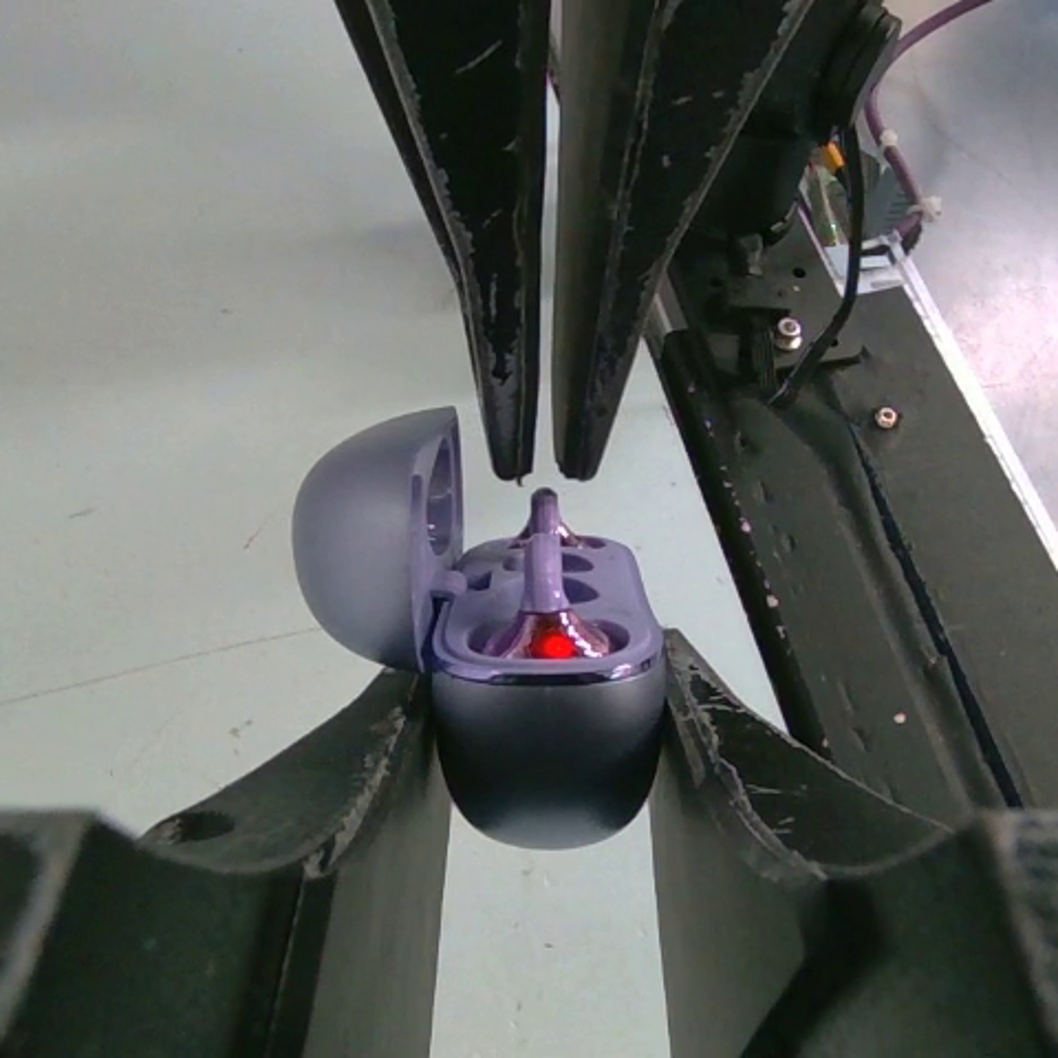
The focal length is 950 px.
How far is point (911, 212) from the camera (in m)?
0.461
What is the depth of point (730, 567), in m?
0.368
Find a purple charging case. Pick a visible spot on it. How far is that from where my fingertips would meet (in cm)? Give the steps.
Where the fingertips would meet: pixel (558, 652), depth ≈ 14.9 cm
Purple charging case: pixel (545, 726), depth ≈ 10.2 cm
Forward = object depth - fingertip depth = 10.2 - 14.9 = -4.7 cm
Right of the fingertips ≈ -0.1 cm
Down from the fingertips ≈ 0.2 cm
Straight-line distance = sqrt(forward^2 + right^2 + down^2) = sqrt((-4.7)^2 + (-0.1)^2 + 0.2^2) = 4.7 cm
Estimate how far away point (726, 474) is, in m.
0.382
